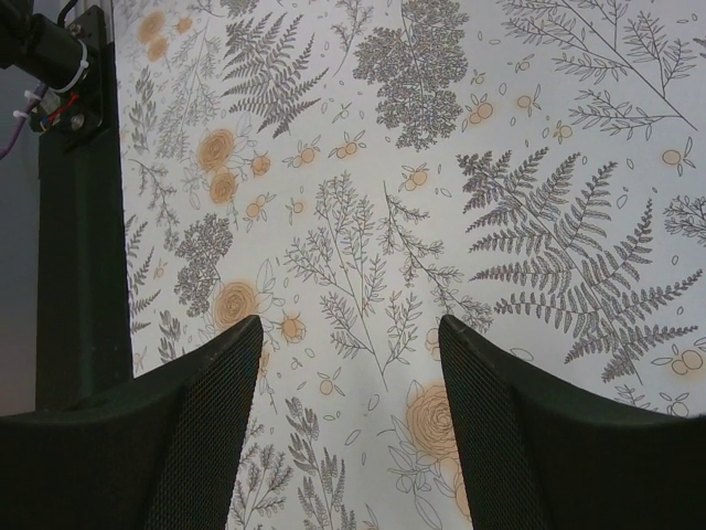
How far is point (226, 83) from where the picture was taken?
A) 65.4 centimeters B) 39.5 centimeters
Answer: B) 39.5 centimeters
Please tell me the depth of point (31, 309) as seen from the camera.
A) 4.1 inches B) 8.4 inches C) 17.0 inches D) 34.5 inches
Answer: C) 17.0 inches
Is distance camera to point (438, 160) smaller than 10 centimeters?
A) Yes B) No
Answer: B) No
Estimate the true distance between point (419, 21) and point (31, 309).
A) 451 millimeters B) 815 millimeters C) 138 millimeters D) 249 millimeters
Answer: A) 451 millimeters
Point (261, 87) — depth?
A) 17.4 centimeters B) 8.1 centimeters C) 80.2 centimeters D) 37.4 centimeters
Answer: D) 37.4 centimeters
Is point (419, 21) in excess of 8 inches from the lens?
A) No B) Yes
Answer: B) Yes
